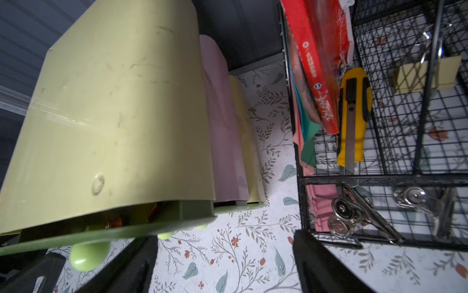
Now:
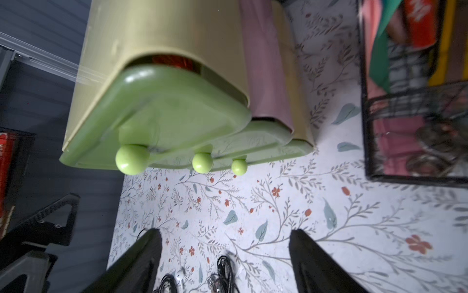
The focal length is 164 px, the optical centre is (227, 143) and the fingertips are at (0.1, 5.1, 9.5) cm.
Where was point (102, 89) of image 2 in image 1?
[77, 212]
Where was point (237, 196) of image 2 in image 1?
[198, 246]
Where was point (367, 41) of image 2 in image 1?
[298, 137]
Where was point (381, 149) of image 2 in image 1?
[312, 208]
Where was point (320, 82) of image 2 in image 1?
[268, 143]
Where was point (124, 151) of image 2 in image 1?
[82, 247]
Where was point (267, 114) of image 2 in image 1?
[229, 199]
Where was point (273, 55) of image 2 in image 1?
[233, 138]
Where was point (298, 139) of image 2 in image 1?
[253, 202]
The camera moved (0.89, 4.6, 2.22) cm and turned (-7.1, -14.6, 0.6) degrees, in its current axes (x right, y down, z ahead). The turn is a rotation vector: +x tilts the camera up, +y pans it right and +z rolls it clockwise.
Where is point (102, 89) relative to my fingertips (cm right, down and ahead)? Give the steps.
Match in image 1: (77, 212)
Lens distortion: small, but non-square pixels can throw off triangulation
Depth ≈ 7.6 cm
Right of the camera ≈ -5.8 cm
Down from the camera ≈ -2.3 cm
From the fingertips = (right, down, depth) − fingertips = (-5.8, -2.3, 7.6) − (0.1, 5.1, 9.5) = (-5.9, -7.4, -1.9) cm
Between the fingers? no
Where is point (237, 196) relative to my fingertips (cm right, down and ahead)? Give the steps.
Match in image 1: (198, 246)
Lens distortion: small, but non-square pixels can throw off triangulation
Depth ≈ 29.1 cm
Right of the camera ≈ 1.9 cm
Down from the camera ≈ 8.7 cm
From the fingertips = (right, down, depth) − fingertips = (1.9, 8.7, 29.1) − (0.1, 5.1, 9.5) = (1.8, 3.6, 19.6) cm
Between the fingers? no
